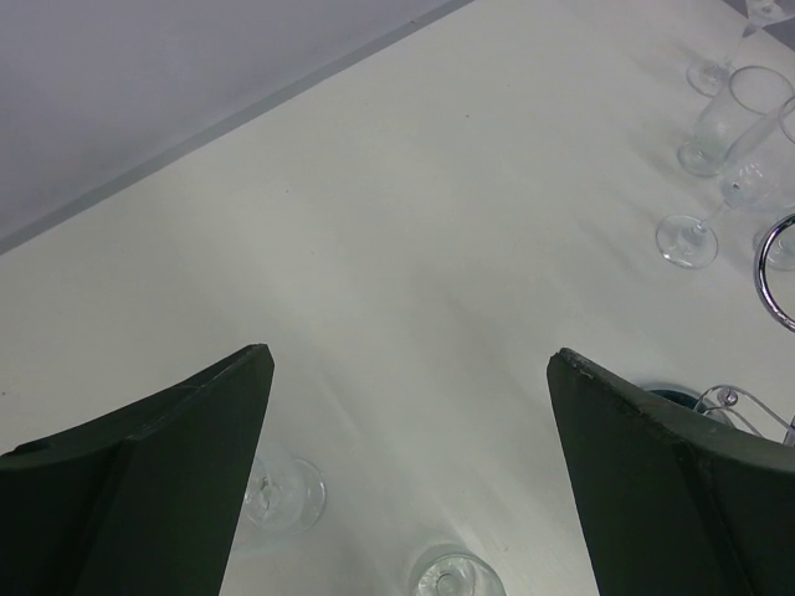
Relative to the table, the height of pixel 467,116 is 0 millimeters.
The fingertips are 352 millimeters off the table.
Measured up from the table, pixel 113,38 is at 143 millimeters.
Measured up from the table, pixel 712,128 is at 48 millimeters.
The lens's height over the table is 498 millimeters.
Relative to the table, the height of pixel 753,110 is 104 millimeters.
